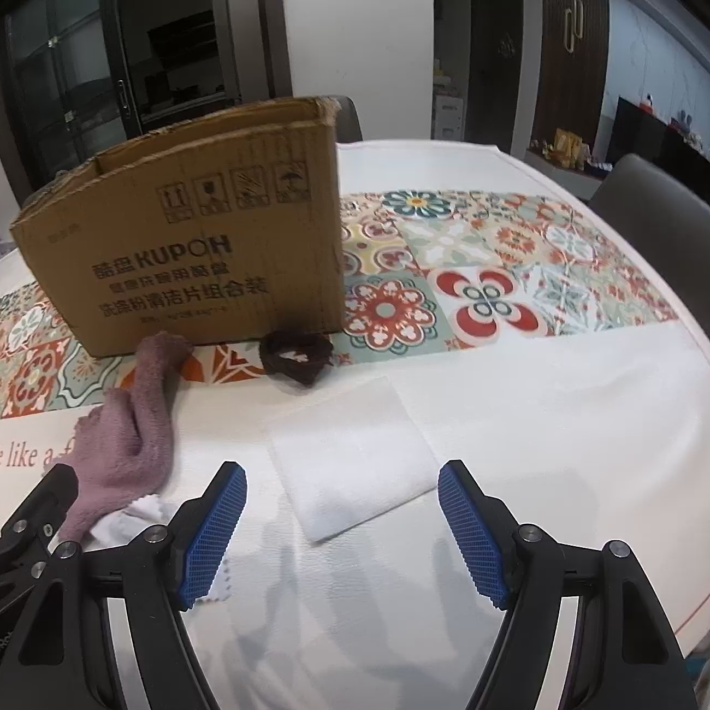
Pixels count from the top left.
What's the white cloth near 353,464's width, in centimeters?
8.6 cm
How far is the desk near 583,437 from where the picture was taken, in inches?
7.3 in
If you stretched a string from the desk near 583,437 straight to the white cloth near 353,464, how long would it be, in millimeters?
159 mm
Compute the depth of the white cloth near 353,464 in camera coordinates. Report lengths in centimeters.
18.8 cm
